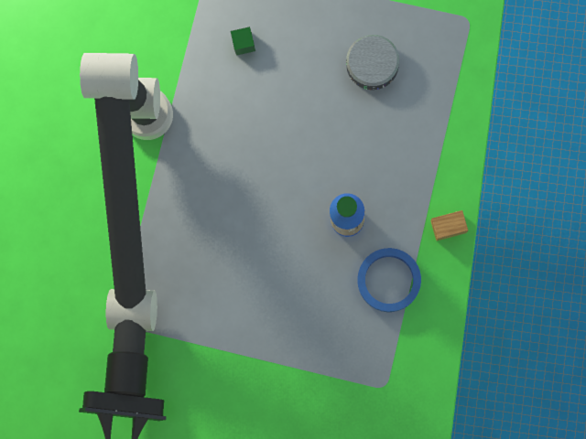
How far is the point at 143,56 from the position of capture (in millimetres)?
1991

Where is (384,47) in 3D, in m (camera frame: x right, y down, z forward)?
(0.146, -0.276, 1.936)

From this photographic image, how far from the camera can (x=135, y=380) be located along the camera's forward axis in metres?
1.82

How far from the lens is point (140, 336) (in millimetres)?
1851

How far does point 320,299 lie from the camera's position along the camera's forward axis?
1.92 metres

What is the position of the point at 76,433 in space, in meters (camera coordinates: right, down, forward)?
(-0.342, 0.338, 1.912)

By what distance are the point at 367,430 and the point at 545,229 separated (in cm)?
88.6

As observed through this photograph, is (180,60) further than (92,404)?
Yes

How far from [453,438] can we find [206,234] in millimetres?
889

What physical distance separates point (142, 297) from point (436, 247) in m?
0.47

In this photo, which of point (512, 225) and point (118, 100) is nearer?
point (118, 100)

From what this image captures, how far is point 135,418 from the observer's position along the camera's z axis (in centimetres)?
183.6

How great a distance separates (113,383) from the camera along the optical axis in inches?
71.56

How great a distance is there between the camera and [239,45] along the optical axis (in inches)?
76.82

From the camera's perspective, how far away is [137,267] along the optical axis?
1.82 metres

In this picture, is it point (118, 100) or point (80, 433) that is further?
point (80, 433)

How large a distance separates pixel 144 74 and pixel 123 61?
346 millimetres
